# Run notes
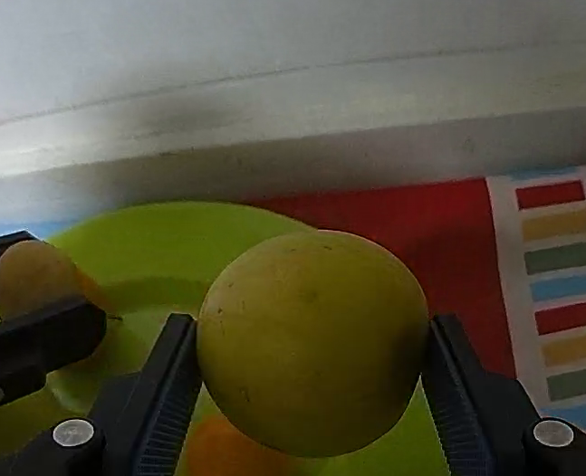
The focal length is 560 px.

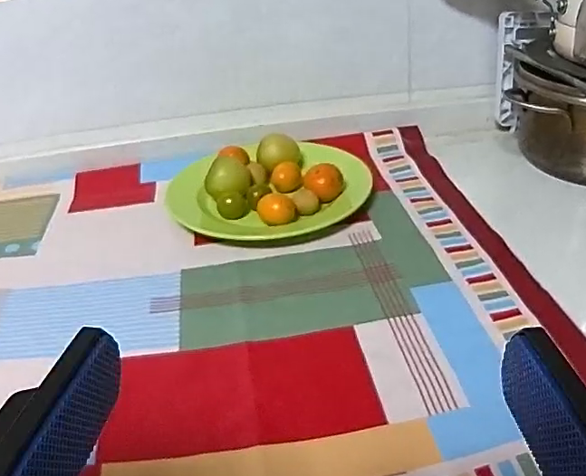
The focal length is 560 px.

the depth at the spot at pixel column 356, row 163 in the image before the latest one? About 22.0 centimeters from the camera.
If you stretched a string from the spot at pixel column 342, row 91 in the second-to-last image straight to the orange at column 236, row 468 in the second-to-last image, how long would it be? I'd say 14.1 centimeters.
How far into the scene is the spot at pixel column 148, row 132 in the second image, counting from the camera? About 68.3 centimeters.
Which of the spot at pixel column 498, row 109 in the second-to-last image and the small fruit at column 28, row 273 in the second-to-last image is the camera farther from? My answer is the spot at pixel column 498, row 109 in the second-to-last image.
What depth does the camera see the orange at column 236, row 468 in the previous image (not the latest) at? About 14.7 centimeters.
